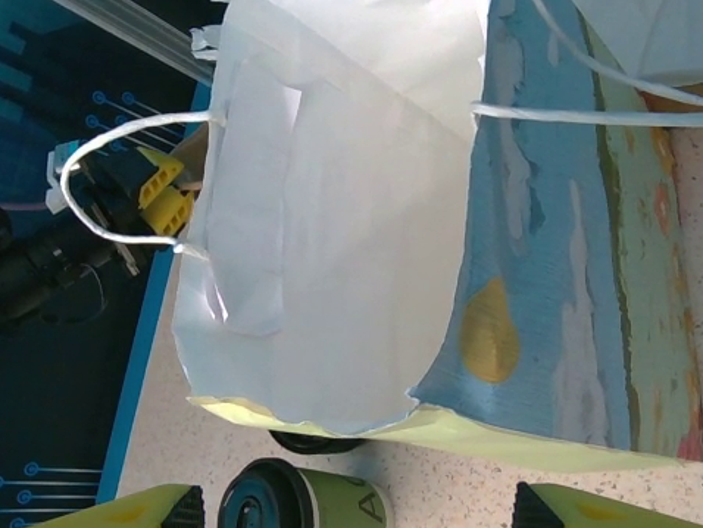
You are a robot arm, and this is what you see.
1. What's the camera's distance to pixel x=458, y=13? Round it. Spell it out.
thirty centimetres
2. What's the camera's distance to pixel x=5, y=161? Round it. Spell it out.
seventy-four centimetres
3. What's the camera's distance to pixel x=244, y=178? Round it. Spell it out.
twenty-seven centimetres
4. What's the camera's distance to pixel x=372, y=115? Round it. Spell it out.
thirty-four centimetres
